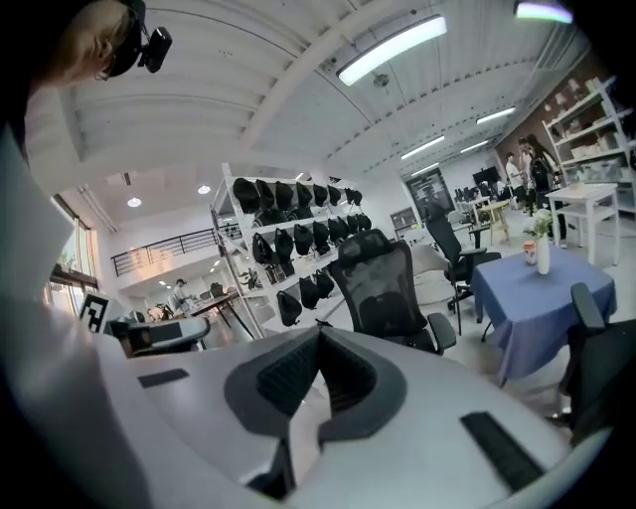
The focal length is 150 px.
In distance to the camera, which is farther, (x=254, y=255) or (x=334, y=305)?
(x=334, y=305)

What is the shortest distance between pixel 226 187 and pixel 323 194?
973 mm

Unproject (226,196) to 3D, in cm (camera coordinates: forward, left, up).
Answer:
(109.8, 80.7, 49.1)

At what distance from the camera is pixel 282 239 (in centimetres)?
107.9

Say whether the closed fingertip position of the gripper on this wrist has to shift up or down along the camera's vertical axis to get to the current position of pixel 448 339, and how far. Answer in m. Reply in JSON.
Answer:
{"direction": "down", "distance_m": 0.292}

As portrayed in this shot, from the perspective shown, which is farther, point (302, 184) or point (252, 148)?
point (252, 148)

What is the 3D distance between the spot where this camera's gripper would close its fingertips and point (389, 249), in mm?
882

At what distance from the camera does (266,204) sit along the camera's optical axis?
1053mm

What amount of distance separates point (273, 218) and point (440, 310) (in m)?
2.06

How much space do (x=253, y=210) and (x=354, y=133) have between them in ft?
9.22

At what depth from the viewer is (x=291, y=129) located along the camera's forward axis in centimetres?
189.2

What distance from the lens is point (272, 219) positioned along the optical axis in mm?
1274

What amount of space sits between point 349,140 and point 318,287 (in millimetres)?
3118

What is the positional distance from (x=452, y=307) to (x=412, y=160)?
5.08 metres

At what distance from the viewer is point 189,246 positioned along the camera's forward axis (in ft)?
16.14

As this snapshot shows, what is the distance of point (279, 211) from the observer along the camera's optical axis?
4.490 feet

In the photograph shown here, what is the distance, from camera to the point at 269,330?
4.140 feet

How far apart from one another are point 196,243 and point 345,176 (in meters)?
6.17

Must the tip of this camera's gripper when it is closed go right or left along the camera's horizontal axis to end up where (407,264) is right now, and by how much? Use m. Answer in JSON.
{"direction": "right", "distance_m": 0.536}

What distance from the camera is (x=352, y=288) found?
100.1 centimetres

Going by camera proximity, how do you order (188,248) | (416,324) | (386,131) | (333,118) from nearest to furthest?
(416,324), (333,118), (386,131), (188,248)

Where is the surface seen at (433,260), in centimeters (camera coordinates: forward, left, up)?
(129.5, -112.5, -6.7)

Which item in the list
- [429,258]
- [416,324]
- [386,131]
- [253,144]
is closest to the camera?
[416,324]

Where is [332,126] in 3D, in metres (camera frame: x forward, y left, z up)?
(2.129, -0.191, 2.208)

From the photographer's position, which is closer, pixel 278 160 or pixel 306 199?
pixel 306 199

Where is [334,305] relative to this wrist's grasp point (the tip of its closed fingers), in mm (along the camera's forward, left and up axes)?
(1254, -130, -431)

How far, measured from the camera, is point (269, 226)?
3.555 feet
